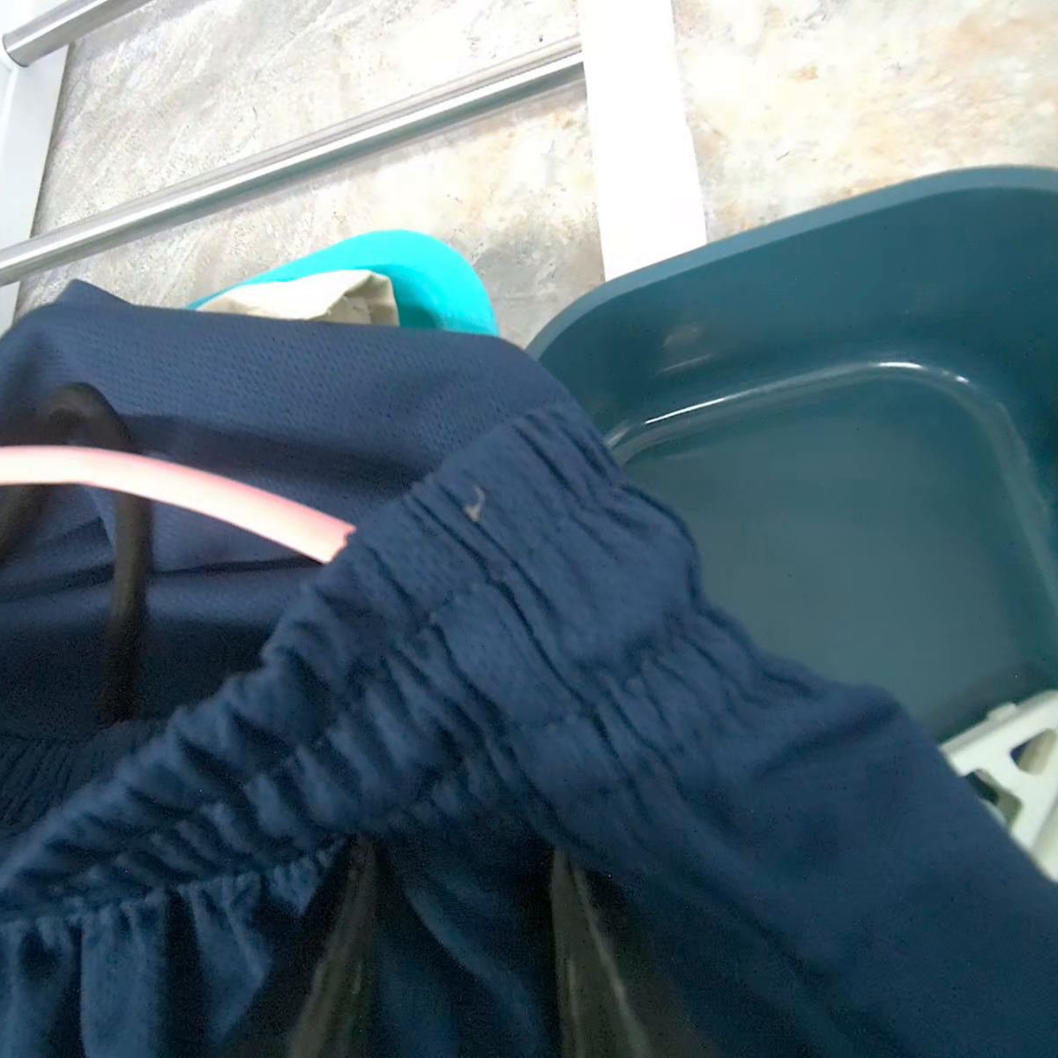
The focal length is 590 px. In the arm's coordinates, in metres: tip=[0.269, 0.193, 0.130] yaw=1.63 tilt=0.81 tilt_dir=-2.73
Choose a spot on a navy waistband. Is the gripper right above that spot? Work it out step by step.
Navy waistband: at (492, 586)
Where the gripper would land: (481, 867)
Gap right in the image ≈ 0.011 m
Gap up in the image ≈ 0.036 m
Image right, in the arm's axes = (cos(yaw), sin(yaw)) = (cos(1.63), sin(1.63)) = (-0.059, 0.998)
Image up, in the arm's axes = (-sin(yaw), cos(yaw)) = (-0.998, -0.059)
Move = gap right × image right + gap up × image up = 0.011 × (-0.059, 0.998) + 0.036 × (-0.998, -0.059) = (-0.037, 0.009) m
Target = tip + move = (0.269, 0.193) + (-0.037, 0.009) = (0.232, 0.202) m
Length of the move = √((-0.037)² + 0.009²) = 0.038 m
Lined up (within 0.02 m)? 0.038 ≥ 0.02, so no
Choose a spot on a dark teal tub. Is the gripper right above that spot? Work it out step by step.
Dark teal tub: at (951, 276)
Where the gripper would land: (481, 867)
Gap right in the image ≈ 0.112 m
Gap up in the image ≈ 0.133 m
Image right, in the arm's axes = (cos(yaw), sin(yaw)) = (cos(1.63), sin(1.63)) = (-0.059, 0.998)
Image up, in the arm's axes = (-sin(yaw), cos(yaw)) = (-0.998, -0.059)
Move = gap right × image right + gap up × image up = 0.112 × (-0.059, 0.998) + 0.133 × (-0.998, -0.059) = (-0.139, 0.104) m
Target = tip + move = (0.269, 0.193) + (-0.139, 0.104) = (0.130, 0.297) m
Length of the move = √((-0.139)² + 0.104²) = 0.174 m
Lined up (within 0.02 m)? 0.174 ≥ 0.02, so no
